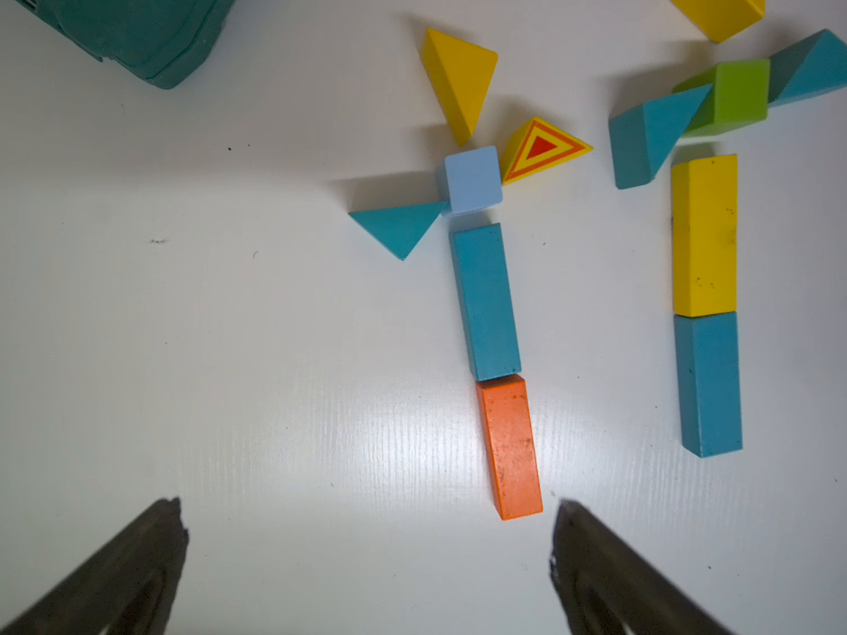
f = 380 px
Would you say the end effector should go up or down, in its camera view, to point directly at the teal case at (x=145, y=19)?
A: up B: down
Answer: A
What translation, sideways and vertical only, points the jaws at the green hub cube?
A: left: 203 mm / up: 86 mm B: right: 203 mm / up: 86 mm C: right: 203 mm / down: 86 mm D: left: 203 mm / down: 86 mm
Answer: B
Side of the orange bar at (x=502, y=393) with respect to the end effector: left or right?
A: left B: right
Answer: B
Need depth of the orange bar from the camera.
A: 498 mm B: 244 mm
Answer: B
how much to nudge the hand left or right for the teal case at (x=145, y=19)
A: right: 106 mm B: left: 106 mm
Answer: B
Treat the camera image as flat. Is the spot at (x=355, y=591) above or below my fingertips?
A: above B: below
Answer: B
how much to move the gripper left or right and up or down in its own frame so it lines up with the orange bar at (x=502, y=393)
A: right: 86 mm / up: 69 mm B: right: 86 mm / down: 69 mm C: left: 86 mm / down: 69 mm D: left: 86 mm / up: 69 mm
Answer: B
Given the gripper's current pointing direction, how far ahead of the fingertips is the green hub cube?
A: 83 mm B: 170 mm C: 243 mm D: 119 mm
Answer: B
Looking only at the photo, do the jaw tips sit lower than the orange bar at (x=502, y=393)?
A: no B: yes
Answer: B
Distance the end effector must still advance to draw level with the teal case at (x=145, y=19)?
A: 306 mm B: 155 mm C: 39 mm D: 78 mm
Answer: B
